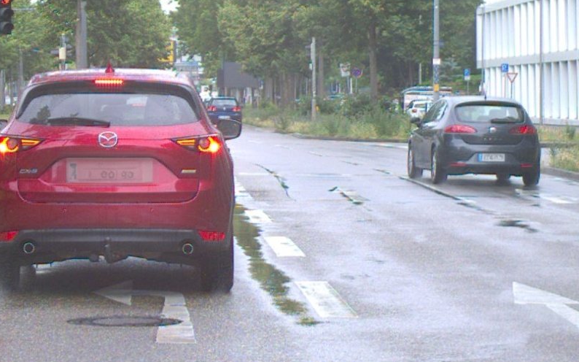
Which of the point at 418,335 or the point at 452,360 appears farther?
the point at 418,335

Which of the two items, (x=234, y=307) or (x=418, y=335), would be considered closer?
(x=418, y=335)

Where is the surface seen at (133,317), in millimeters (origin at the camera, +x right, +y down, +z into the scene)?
(-1024, 895, 16427)

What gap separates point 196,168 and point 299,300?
116 cm

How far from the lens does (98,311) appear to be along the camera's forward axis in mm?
16824

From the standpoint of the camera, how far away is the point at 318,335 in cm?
1547

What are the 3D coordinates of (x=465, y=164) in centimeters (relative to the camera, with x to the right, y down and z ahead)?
(283, -26, 4036)

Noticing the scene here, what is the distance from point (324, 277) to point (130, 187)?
9.82 ft

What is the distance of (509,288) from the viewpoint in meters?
19.2

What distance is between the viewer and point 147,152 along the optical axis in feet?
57.0

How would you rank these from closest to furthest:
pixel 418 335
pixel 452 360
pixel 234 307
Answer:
pixel 452 360, pixel 418 335, pixel 234 307

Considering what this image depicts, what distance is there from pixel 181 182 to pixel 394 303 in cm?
177

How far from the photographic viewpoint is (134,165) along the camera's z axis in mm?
17472

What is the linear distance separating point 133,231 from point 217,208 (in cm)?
61

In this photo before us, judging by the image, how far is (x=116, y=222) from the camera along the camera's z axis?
1731 centimetres

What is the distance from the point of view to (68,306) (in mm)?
17407

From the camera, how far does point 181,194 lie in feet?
57.0

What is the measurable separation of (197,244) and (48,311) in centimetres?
120

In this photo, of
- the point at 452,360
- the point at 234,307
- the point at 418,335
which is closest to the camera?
the point at 452,360

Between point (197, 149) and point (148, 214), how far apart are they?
578mm

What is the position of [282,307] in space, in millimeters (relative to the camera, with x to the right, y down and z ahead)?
(-48, 865, 17184)

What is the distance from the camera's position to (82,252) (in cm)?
1725
